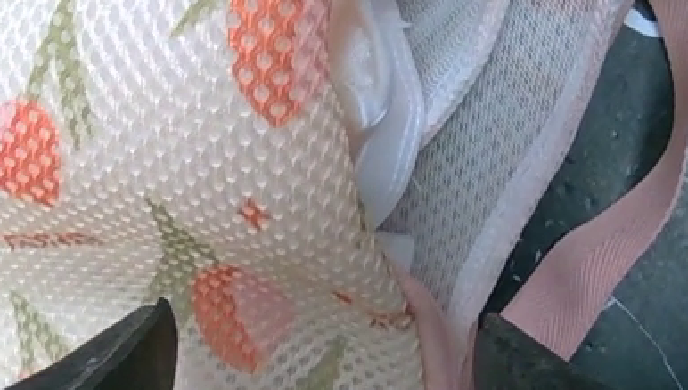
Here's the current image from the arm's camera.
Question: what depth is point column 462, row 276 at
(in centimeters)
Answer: 17.3 cm

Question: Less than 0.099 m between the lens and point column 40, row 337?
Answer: No

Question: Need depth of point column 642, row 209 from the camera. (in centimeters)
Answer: 17.4 cm

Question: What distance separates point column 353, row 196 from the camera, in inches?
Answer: 5.0 in

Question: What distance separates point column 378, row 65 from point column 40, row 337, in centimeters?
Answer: 9.5 cm

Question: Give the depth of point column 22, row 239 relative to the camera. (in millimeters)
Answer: 147 mm

